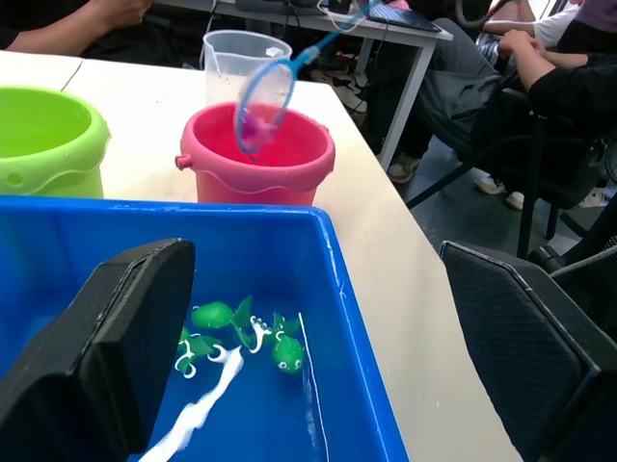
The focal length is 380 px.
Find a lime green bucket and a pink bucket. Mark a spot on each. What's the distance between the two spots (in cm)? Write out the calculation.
Lime green bucket: pixel (45, 153), depth ≈ 21.7 cm
Pink bucket: pixel (287, 172), depth ≈ 25.2 cm
Difference in the image plane ≈ 13.9 cm
Depth difference = 25.2 - 21.7 = 3.5 cm
Straight-line distance = sqrt(difference in the image plane^2 + depth difference^2) = sqrt(13.9^2 + 3.5^2) = 14.3 cm
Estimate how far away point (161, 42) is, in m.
0.956
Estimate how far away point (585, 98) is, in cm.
89.0
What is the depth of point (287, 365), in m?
0.209
